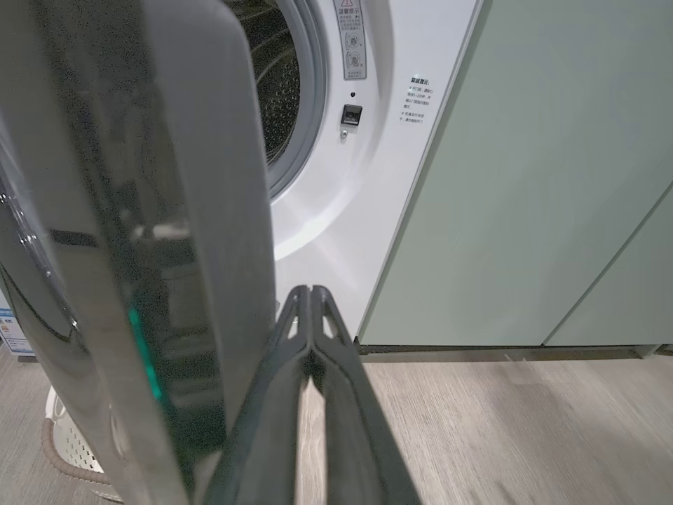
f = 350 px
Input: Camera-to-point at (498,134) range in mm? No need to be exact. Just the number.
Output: 414
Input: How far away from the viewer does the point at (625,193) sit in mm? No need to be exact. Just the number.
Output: 512
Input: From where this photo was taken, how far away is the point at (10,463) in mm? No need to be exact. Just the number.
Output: 436
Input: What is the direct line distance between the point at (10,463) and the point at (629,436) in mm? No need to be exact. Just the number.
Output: 1090
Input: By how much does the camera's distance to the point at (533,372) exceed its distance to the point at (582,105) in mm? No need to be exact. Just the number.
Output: 383
